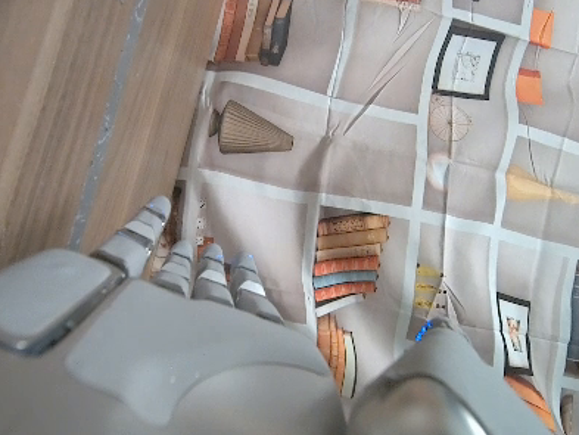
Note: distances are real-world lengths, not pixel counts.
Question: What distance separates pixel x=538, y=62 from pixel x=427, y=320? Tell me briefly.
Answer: Just about 0.441 m.

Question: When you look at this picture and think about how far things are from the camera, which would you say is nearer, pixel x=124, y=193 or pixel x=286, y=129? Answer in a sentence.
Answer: It looks like pixel x=124, y=193 is nearer.

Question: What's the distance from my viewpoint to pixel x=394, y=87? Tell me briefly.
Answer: Around 0.566 m.

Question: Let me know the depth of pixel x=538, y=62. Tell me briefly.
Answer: 0.607 m or so.

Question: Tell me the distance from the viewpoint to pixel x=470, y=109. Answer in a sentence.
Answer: Pixel x=470, y=109 sits about 0.578 m away.

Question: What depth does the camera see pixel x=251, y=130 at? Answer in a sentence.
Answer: I'd say 0.507 m.

